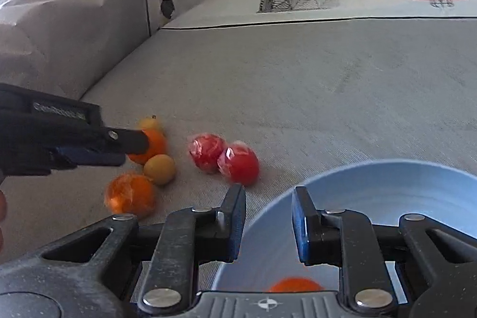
From the camera's view, which way should the plastic-wrapped orange near (132, 191) be slid if it is meant to get closer to the red fruit near (238, 163) sideways: left or right?
Answer:
right
Once the photo is flipped top to bottom, which side of the frame holds the blue bowl near (382, 189), right or left?
Answer:
right
Seen from the camera, does reaching the red fruit near (238, 163) from its left put the hand between the tan fruit near (161, 168) and the red fruit near (238, 163)?
Answer:
yes
